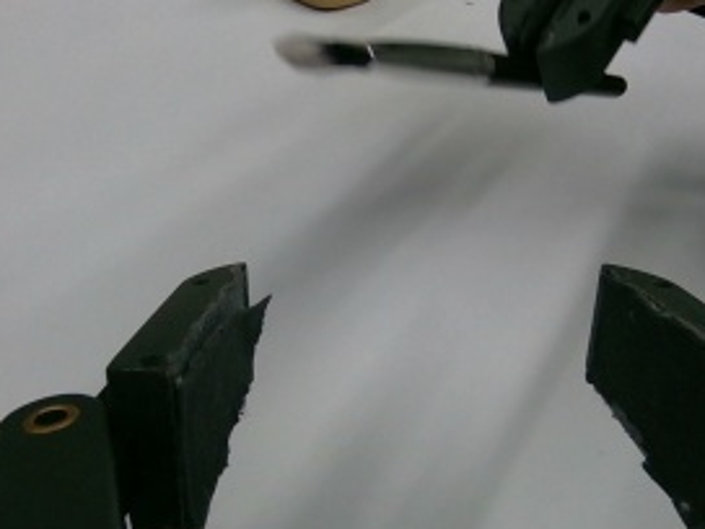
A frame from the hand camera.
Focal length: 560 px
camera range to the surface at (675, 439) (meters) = 0.079
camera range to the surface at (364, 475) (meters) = 0.188
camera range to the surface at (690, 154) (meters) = 0.337
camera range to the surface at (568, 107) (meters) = 0.351
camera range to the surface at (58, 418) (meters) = 0.070
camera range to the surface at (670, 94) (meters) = 0.380
